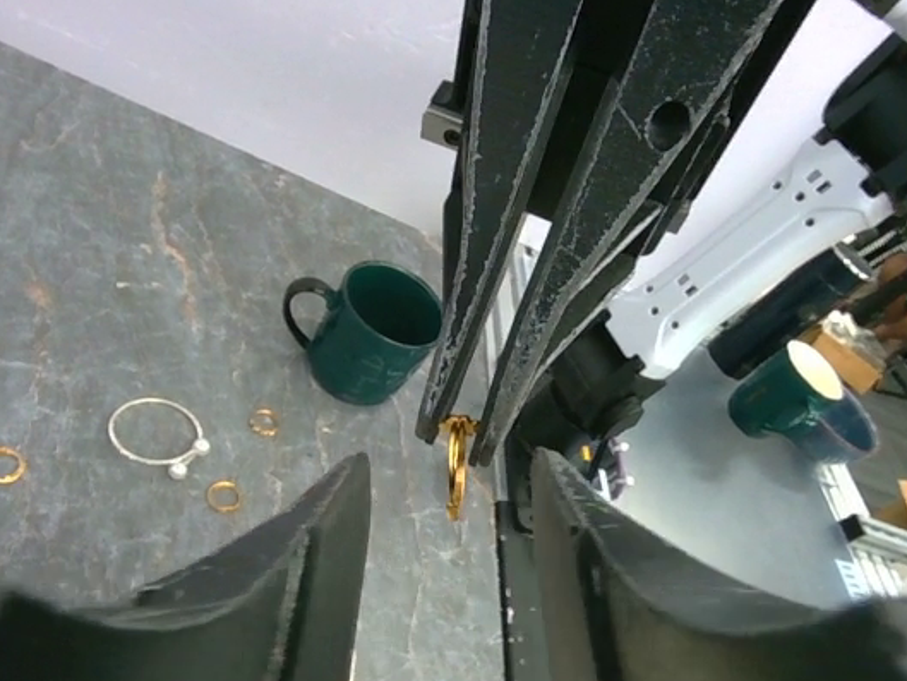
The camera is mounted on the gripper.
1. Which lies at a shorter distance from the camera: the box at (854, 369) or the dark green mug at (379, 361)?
Pretty sure it's the dark green mug.
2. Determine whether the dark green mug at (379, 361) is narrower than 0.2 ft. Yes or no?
no
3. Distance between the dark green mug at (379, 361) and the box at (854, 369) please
Just about 10.2 ft.
